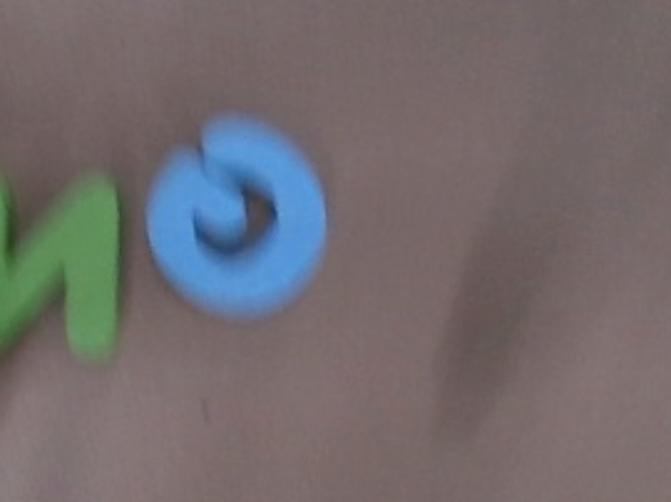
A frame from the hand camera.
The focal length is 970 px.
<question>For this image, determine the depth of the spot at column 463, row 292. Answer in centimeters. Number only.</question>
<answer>18.8</answer>
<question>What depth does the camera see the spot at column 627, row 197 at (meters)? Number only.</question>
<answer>0.188</answer>
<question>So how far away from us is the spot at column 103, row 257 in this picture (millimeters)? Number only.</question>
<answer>170</answer>
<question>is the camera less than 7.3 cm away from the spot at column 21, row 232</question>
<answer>nope</answer>
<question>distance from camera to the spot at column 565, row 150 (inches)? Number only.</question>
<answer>7.3</answer>
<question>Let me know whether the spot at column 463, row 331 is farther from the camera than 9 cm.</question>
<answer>yep</answer>
